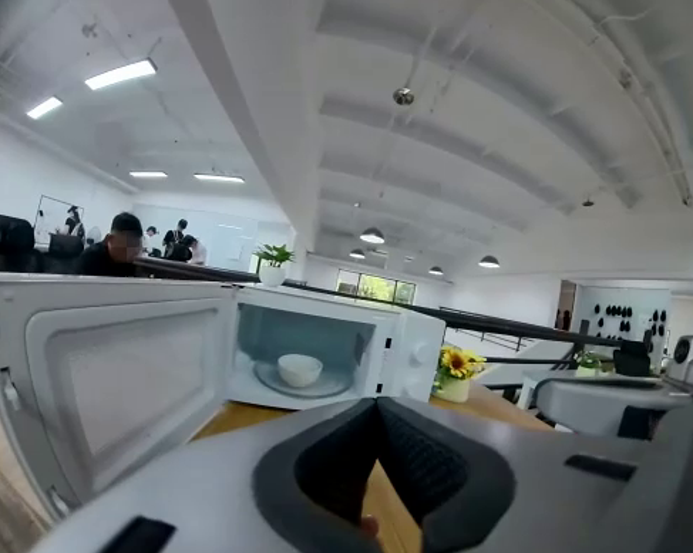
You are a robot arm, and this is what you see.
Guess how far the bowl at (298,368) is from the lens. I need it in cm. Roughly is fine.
45 cm
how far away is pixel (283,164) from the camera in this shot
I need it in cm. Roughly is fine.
253 cm
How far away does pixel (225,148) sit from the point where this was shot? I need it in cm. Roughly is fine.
363 cm
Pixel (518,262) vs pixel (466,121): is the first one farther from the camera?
yes
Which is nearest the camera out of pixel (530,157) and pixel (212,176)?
pixel (530,157)
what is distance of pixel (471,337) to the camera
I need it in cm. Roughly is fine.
557 cm
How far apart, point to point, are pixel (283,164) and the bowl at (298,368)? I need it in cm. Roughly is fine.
272 cm
